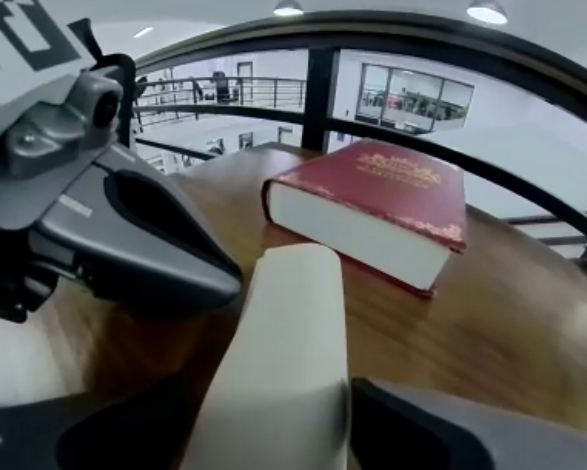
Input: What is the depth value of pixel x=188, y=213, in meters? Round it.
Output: 0.13 m
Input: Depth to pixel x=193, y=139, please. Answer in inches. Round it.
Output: 157 in
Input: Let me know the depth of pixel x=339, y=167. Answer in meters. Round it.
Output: 0.26 m
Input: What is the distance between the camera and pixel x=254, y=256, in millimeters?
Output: 194 mm
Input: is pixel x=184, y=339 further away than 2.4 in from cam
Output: yes
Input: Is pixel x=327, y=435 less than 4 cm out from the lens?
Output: no
